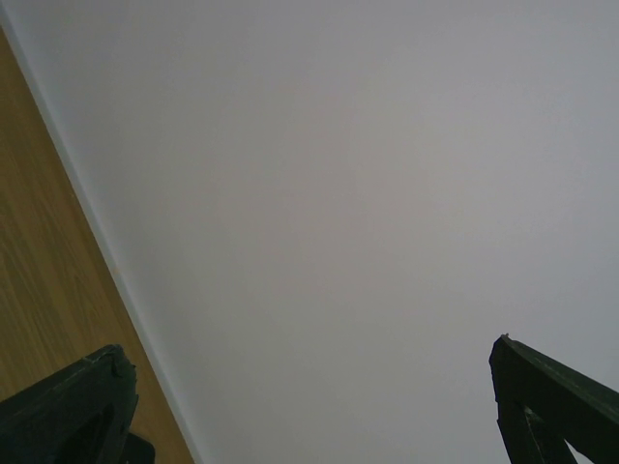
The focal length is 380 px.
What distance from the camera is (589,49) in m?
0.398

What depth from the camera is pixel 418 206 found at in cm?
46.8

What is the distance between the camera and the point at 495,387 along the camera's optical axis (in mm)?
93

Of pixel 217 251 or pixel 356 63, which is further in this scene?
pixel 217 251

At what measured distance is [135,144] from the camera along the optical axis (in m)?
0.527

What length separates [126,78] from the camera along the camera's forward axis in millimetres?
516

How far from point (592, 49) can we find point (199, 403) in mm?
673

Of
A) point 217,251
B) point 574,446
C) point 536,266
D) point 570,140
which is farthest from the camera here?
point 217,251

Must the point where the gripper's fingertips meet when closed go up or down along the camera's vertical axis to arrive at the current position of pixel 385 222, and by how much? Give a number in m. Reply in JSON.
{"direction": "up", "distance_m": 0.046}

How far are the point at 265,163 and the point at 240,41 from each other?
0.518ft

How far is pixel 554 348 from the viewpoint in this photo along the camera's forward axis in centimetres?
46.0

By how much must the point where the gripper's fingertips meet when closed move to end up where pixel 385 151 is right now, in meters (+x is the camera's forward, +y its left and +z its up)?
(0.369, -0.091, 0.134)

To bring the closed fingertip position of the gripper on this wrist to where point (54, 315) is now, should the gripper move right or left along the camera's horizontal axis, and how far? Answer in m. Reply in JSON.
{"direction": "left", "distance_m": 0.292}

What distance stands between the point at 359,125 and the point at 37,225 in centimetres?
40.7

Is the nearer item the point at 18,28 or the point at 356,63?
the point at 356,63

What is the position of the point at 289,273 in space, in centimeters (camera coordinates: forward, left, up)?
(51.2, 2.9, -5.3)

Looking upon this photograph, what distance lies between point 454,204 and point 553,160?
0.116 meters

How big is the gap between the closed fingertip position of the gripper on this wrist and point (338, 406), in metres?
0.484

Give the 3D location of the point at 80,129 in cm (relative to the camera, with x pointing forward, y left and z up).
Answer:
(54.0, 33.2, 15.1)

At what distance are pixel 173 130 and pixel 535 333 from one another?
53.6 centimetres

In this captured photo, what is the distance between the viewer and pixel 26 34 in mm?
534

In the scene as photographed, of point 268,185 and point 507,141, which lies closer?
point 507,141

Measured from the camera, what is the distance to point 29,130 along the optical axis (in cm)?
48.9

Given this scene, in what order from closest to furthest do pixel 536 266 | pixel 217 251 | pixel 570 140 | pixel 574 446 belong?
pixel 574 446, pixel 570 140, pixel 536 266, pixel 217 251

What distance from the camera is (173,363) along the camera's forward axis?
56.8 centimetres

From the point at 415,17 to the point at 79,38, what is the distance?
0.451 meters

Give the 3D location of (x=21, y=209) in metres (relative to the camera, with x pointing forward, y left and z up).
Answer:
(0.437, 0.338, 0.028)
